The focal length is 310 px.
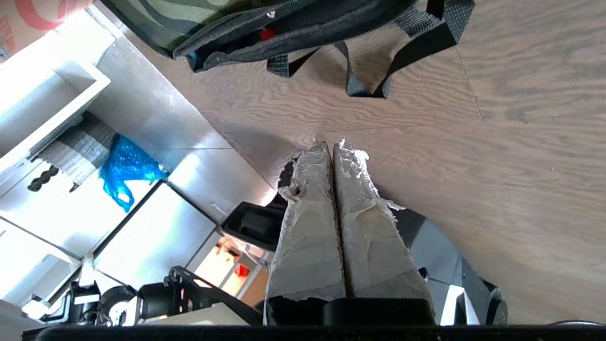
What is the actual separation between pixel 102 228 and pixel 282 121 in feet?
7.58

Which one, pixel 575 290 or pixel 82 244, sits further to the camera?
pixel 82 244

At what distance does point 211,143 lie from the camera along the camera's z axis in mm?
1064

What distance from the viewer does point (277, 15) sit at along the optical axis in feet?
0.68

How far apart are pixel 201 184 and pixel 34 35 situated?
1227 mm

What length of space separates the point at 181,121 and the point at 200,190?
102.5cm

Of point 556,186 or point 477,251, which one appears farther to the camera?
point 477,251

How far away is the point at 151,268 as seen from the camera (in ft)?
8.47

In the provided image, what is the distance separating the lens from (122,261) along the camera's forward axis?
242.5 cm

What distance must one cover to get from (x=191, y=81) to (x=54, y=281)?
2.42m

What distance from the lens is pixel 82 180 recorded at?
6.167 feet

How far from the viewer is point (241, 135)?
860mm

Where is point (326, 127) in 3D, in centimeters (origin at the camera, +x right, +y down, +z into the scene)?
(4.1, -8.6, 59.3)

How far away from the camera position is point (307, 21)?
0.660ft

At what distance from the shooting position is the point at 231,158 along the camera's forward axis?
3.524ft

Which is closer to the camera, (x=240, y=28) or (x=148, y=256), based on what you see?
(x=240, y=28)

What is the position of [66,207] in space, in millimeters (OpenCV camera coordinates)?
(-1727, 262, 2157)

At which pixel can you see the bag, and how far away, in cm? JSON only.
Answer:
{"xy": [199, 19], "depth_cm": 24.0}
